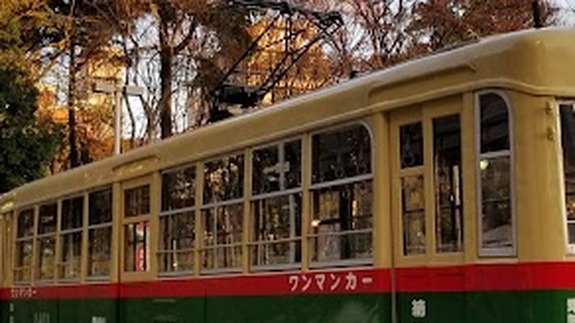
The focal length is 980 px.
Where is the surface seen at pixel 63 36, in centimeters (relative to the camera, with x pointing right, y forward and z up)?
(-703, 3176, 398)

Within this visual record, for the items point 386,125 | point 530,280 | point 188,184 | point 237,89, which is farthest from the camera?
point 237,89

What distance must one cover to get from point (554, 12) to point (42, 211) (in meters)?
17.8

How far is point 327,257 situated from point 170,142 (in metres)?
2.95

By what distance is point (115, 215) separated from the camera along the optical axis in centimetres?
1053

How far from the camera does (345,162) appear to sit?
6.91 metres

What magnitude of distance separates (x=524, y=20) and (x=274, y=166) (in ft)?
66.5

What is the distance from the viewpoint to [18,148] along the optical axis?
3123 centimetres

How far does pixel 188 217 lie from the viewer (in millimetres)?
9048

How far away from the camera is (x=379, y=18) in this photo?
85.9 ft

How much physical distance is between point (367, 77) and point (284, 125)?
3.18ft

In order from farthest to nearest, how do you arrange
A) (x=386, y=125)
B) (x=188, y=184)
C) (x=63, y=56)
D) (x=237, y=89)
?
(x=63, y=56), (x=237, y=89), (x=188, y=184), (x=386, y=125)

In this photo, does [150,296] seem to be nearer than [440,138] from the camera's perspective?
No

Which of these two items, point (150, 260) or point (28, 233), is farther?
point (28, 233)

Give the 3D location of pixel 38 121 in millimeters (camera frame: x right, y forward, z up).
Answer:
(-7939, 32429, 1324)

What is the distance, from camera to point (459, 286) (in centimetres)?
591

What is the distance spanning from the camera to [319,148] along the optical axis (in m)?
7.22

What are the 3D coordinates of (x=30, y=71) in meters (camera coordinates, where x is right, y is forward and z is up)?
(-7.61, 30.05, 2.70)

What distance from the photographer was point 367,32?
26.4 m

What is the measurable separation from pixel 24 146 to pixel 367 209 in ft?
86.0

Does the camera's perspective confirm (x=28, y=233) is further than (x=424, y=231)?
Yes

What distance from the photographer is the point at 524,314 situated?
5.53 m

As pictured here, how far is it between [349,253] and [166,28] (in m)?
24.1
